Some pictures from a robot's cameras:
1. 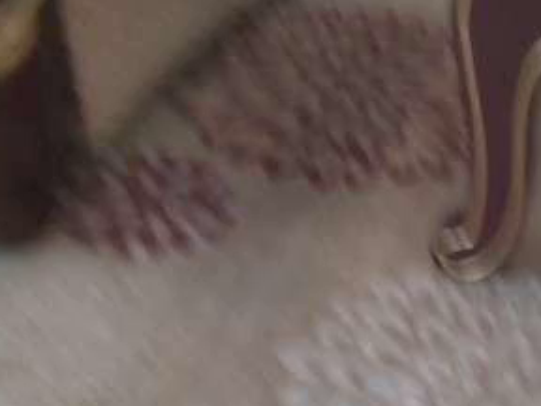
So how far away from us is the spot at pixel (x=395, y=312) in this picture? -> 82.0 cm.
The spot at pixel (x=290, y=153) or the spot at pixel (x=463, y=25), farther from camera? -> The spot at pixel (x=290, y=153).
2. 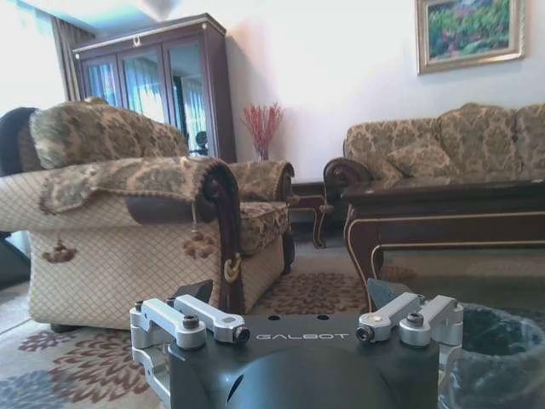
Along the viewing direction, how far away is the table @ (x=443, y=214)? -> 110.6 cm.
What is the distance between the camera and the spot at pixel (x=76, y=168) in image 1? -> 93.9 cm.
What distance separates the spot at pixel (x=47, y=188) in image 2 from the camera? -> 112.3 cm.
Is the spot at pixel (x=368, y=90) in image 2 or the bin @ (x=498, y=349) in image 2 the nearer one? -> The bin @ (x=498, y=349) in image 2.
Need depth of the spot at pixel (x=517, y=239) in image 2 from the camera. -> 105.3 cm.
